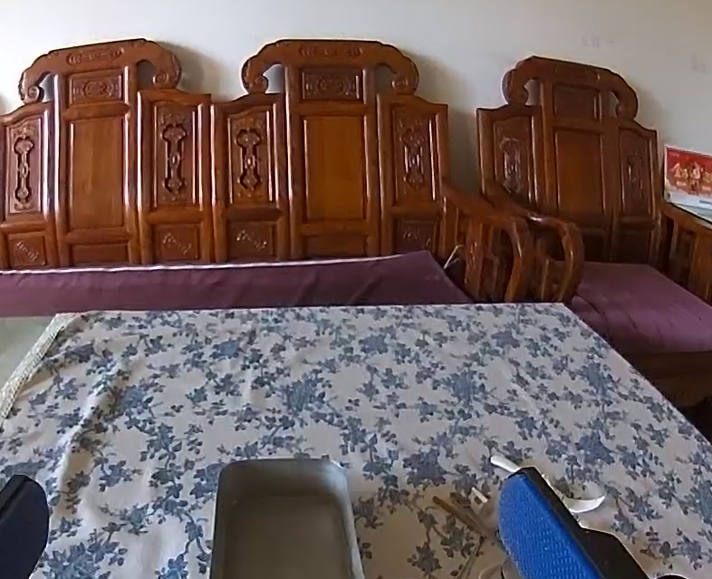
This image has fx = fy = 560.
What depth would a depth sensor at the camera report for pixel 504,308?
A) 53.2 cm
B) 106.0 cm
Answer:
B)
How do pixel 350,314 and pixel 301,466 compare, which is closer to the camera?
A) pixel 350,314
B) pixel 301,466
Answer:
B)
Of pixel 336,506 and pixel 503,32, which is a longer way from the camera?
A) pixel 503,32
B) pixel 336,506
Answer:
A)
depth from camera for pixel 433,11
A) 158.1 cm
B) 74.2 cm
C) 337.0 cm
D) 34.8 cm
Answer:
A)
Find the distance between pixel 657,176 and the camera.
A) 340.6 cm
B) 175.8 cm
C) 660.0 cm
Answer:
B)
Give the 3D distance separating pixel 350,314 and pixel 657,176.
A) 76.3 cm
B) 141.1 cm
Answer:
B)
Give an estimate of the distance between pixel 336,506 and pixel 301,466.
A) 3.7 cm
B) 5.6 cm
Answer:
B)
